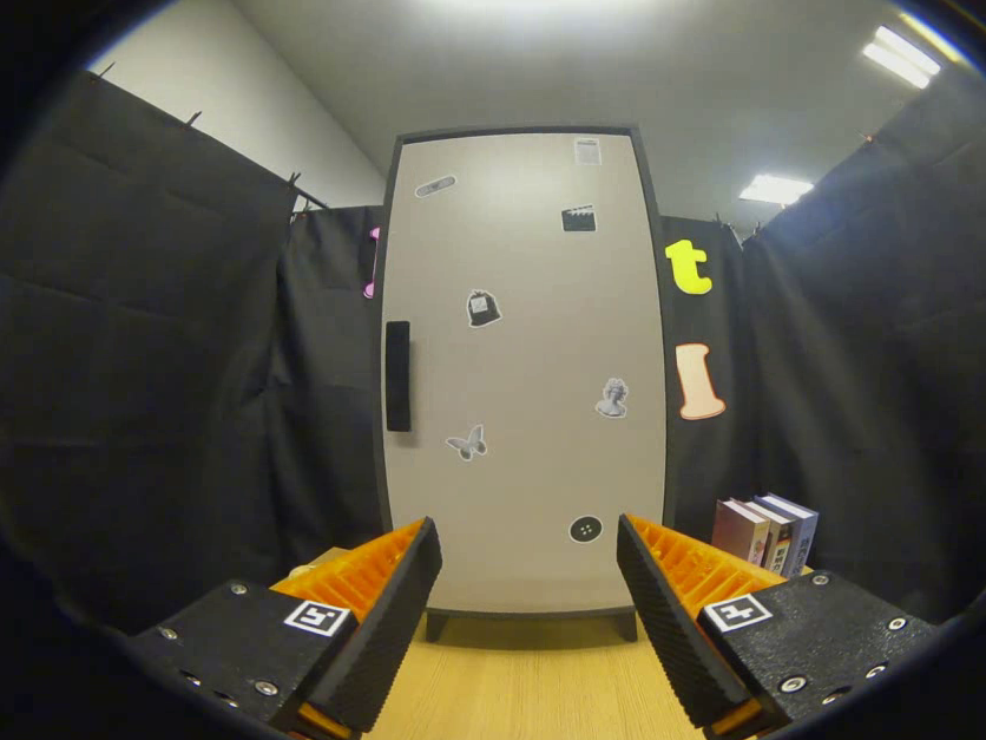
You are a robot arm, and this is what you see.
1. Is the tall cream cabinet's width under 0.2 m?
no
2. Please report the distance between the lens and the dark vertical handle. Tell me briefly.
About 0.452 m.
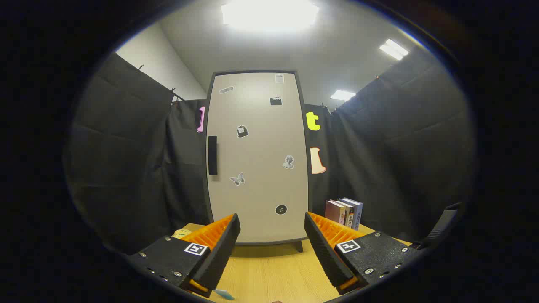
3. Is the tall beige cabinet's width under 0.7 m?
yes
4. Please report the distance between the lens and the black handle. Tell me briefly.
About 0.384 m.
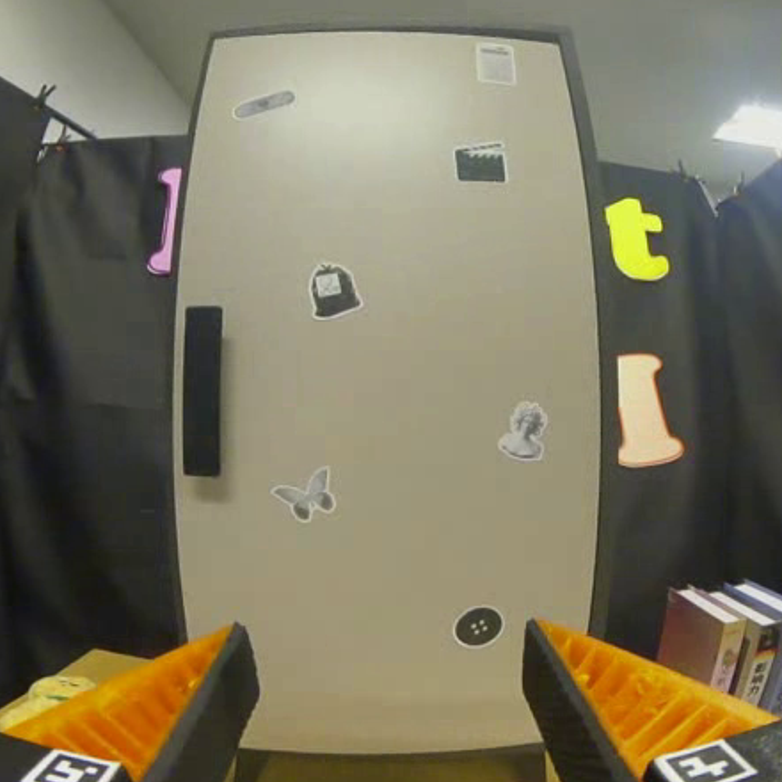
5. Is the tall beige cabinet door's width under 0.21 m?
no
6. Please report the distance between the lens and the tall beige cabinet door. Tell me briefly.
About 0.458 m.
